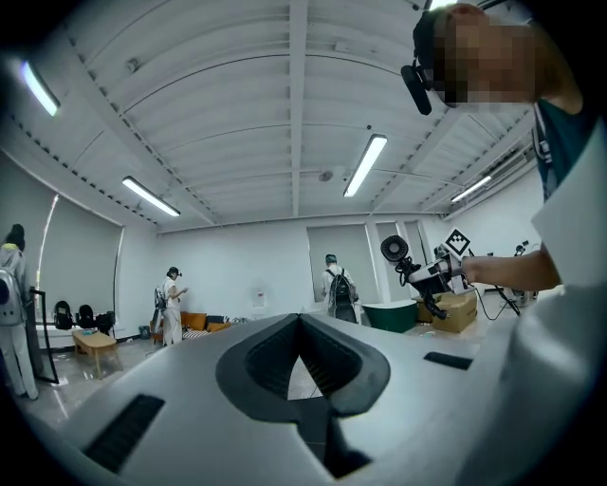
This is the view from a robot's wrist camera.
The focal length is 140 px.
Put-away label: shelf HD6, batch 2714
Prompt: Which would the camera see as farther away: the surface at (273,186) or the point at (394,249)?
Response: The surface at (273,186).

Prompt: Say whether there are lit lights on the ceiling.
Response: Yes, there are.

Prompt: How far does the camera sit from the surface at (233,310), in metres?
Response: 2.67 meters.

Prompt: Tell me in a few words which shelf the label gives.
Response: Shelf HD6

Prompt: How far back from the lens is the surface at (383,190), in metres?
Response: 2.71 meters.

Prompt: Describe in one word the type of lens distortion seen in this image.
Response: Fisheye

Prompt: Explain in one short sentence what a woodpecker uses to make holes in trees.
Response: A woodpecker uses its strong beak to make holes in trees.

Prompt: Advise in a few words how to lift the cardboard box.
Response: Support it from underneath with both hands.

